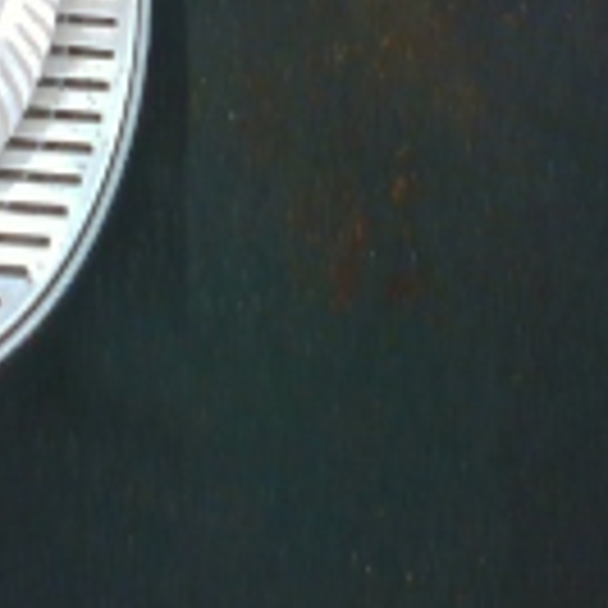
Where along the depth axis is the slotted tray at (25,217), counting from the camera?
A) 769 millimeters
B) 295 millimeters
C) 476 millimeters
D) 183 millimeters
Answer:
B)
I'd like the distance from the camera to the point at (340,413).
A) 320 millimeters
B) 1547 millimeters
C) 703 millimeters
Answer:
A)
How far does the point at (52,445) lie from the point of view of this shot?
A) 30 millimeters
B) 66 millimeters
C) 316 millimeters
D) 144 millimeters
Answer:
C)
